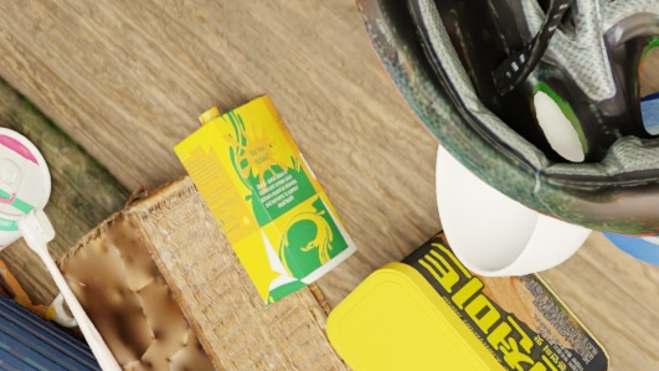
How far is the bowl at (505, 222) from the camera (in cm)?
58.9
